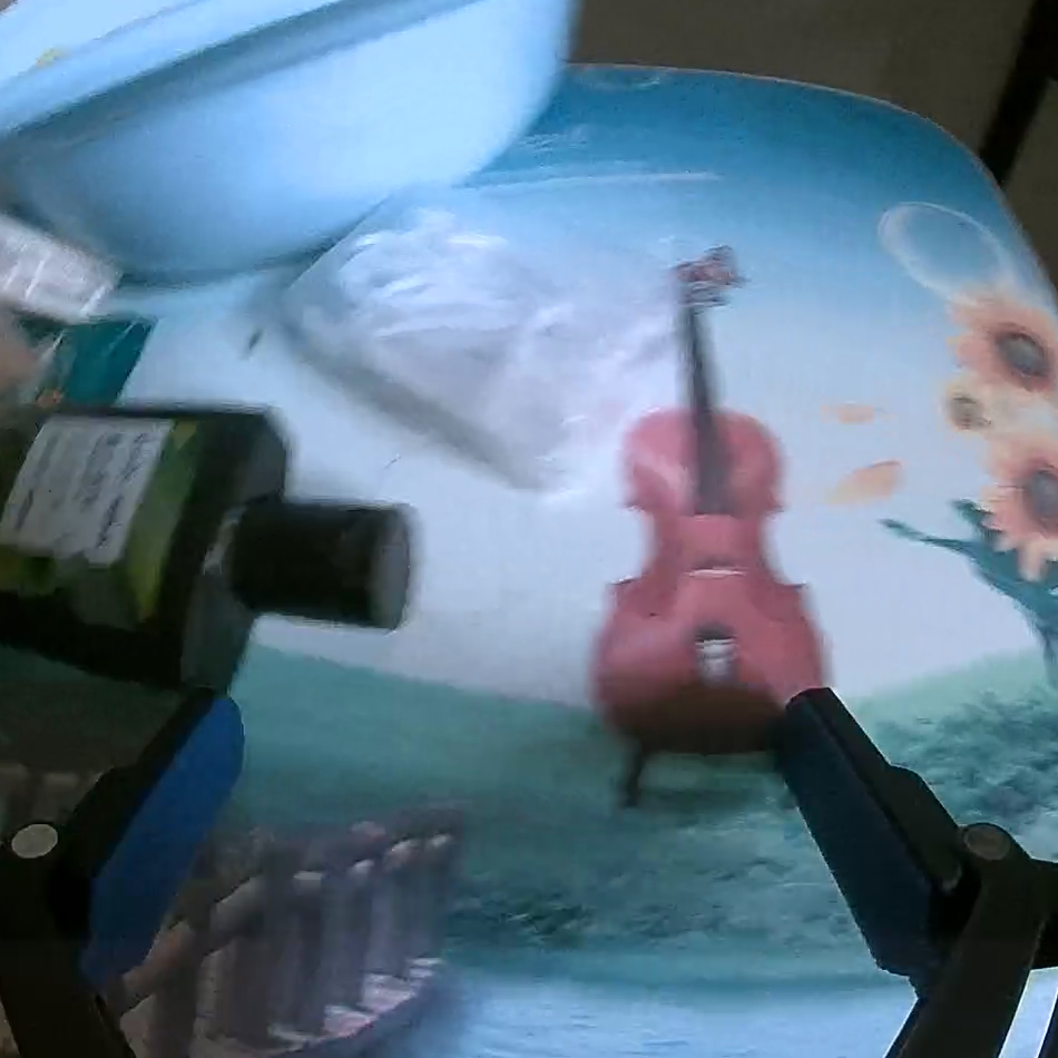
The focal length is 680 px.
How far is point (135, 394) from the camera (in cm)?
16.8
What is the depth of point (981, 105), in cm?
49.6
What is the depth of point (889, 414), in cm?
14.1
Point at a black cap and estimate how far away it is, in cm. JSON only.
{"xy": [310, 561], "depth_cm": 11.8}
